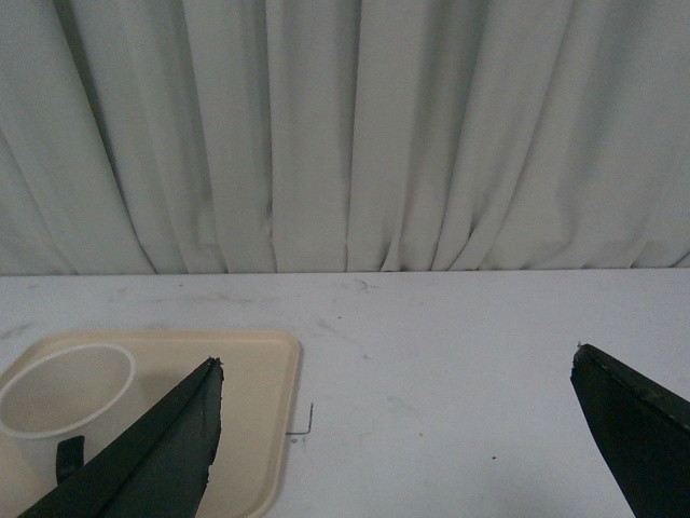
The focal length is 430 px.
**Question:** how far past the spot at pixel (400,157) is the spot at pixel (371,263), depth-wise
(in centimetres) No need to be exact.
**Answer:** 12 centimetres

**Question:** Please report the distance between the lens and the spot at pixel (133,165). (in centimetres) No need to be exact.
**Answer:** 52 centimetres

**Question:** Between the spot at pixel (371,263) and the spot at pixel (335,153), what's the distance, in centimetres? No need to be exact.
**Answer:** 18 centimetres

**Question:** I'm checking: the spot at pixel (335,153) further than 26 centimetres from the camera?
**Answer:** Yes

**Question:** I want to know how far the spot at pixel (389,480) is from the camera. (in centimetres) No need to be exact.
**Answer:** 35 centimetres

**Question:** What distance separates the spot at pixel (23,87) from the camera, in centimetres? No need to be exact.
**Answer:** 46 centimetres

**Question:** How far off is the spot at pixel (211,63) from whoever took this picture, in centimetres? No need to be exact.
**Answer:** 43 centimetres

